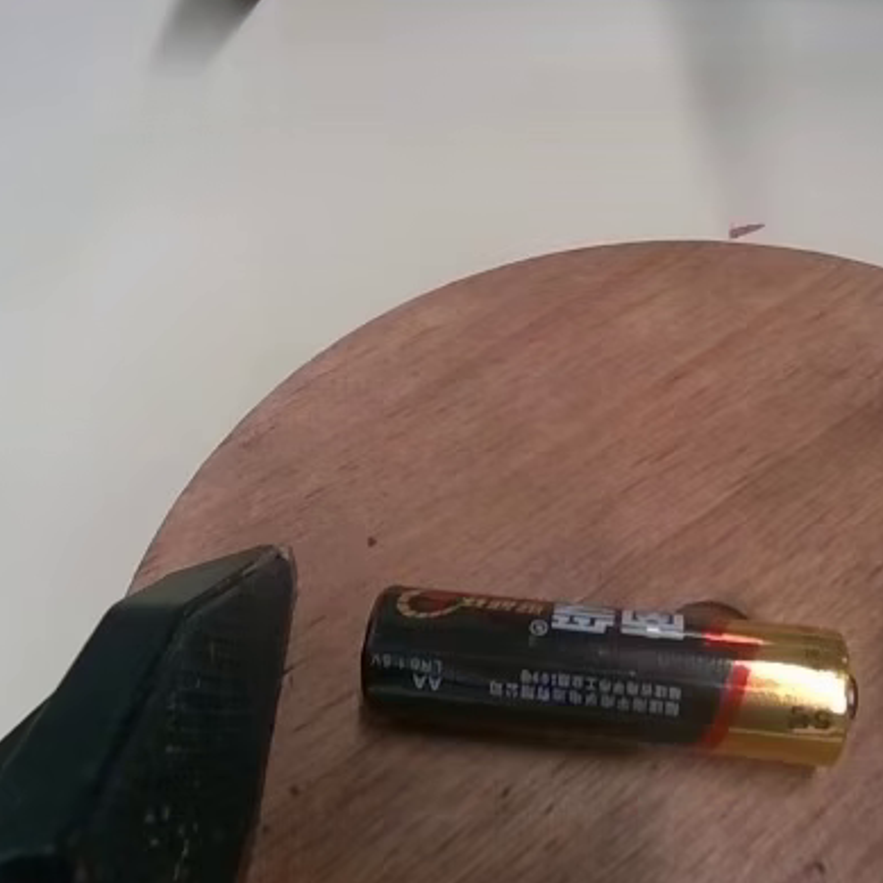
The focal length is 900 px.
Give me a length estimate for the battery.
roughly 1.9 inches

Determine the physical width of the battery.
roughly 0.5 inches

